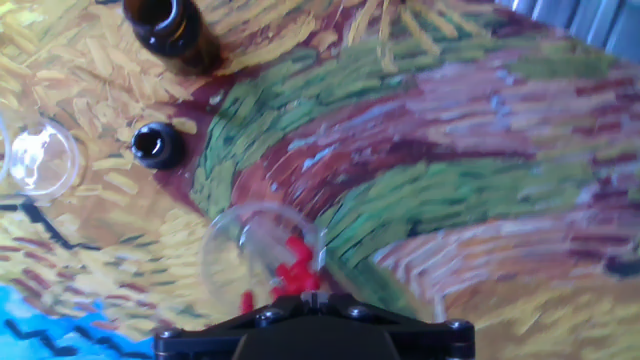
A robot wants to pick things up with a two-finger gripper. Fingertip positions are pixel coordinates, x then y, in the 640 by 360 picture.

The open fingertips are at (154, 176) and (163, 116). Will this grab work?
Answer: Yes

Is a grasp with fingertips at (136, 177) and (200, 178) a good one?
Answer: No

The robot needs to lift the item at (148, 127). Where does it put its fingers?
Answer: [[148, 179], [167, 113]]

